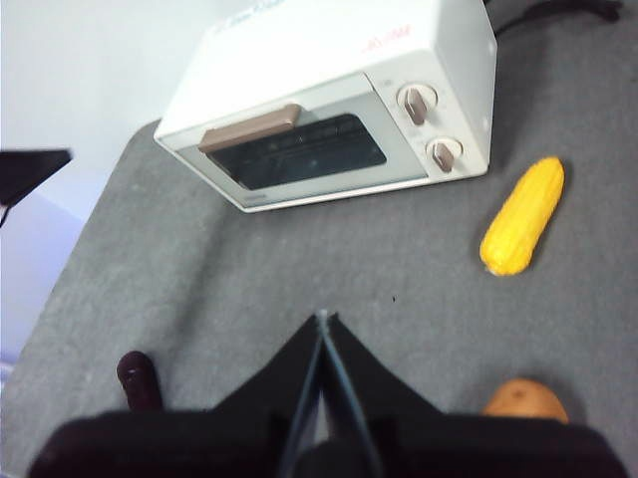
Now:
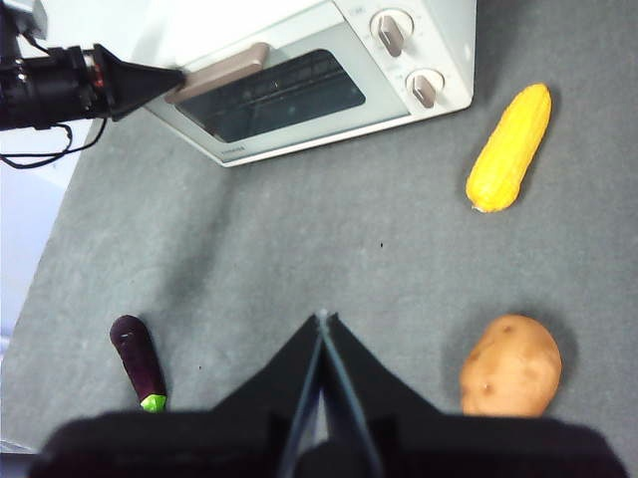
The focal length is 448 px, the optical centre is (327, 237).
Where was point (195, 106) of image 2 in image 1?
[224, 154]
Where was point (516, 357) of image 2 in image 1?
hidden
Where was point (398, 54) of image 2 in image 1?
[421, 122]
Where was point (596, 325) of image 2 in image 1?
[605, 395]
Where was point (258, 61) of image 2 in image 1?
[290, 120]
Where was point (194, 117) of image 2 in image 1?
[221, 163]
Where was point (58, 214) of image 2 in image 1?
[76, 245]
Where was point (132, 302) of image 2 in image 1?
[141, 338]
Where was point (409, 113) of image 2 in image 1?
[426, 175]
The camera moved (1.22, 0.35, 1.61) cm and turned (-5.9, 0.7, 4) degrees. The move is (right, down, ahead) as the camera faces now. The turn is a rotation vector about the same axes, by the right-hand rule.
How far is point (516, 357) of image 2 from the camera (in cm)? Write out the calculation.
Match in image 1: hidden, so can't triangulate
Estimated depth ~ 32.6 cm
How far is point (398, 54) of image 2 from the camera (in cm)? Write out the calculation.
Match in image 1: (421, 122)
Lens distortion: small
Without the rotation = (421, 122) rotated by (5.9, -0.7, -4) degrees = (408, 65)
Parallax in y = 65 - 54 = 11 px
Pixels from centre = 65 - 237 = -172 px
Depth = (focal length * move down - pixels from centre * move ahead) / parallax = (448 * 0.35 - (-172) * 1.61) / 11 = (156.8 - (-276.92)) / 11 = 433.72 / 11 = 39.4 cm
